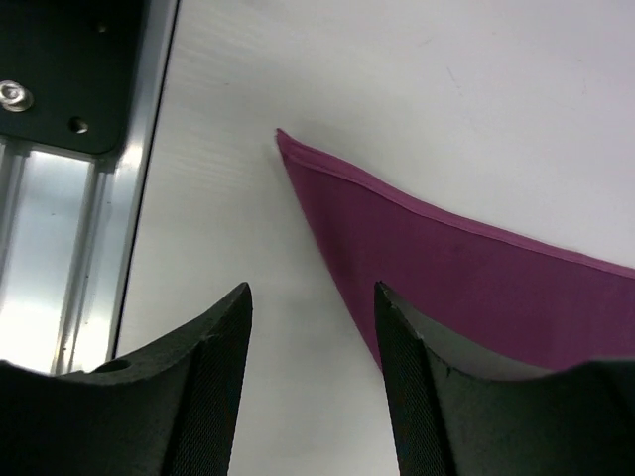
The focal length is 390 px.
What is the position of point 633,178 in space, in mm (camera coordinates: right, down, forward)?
(255, -49, 307)

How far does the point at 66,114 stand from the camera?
0.472 feet

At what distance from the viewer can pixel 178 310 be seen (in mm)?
170

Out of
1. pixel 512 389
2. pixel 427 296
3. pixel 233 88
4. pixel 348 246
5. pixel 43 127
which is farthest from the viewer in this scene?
pixel 427 296

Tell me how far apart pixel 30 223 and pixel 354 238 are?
0.461 ft

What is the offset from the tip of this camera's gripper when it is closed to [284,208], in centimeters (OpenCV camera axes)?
(-1.3, -3.5, 4.0)

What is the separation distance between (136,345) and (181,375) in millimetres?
103

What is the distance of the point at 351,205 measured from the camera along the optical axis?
0.657 ft

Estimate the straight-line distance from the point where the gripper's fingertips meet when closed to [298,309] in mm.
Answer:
46

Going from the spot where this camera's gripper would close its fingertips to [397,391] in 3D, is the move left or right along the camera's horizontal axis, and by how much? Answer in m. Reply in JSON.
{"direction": "right", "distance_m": 0.025}

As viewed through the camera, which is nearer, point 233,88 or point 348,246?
point 233,88

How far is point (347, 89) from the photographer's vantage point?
0.203 m

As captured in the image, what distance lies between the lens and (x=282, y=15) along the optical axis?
0.188 metres

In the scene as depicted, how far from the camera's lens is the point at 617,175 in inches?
11.76

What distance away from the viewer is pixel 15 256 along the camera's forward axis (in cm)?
14.5

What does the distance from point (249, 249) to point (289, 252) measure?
0.020 m

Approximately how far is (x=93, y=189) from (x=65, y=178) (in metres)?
0.010

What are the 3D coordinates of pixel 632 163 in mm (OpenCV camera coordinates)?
(253, -61, 307)

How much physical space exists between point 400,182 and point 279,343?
4.27 inches

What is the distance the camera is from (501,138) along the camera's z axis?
0.248 meters

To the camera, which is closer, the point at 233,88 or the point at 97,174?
the point at 97,174

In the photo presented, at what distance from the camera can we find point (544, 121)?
264 millimetres

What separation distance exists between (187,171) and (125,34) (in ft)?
0.189

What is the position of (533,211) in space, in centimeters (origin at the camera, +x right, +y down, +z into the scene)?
(14.7, -1.8, 26.0)

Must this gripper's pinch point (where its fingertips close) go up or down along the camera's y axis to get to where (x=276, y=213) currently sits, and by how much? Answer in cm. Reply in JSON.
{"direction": "up", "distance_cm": 3.3}

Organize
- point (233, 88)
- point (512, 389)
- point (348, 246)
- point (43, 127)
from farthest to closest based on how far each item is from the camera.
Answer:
point (348, 246) → point (233, 88) → point (43, 127) → point (512, 389)
